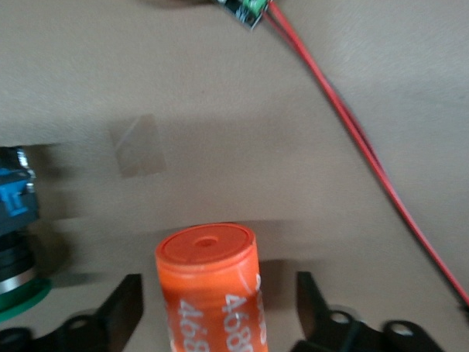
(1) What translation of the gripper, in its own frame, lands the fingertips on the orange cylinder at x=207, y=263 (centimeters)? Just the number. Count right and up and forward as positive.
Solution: (-0.2, 3.0, -4.5)
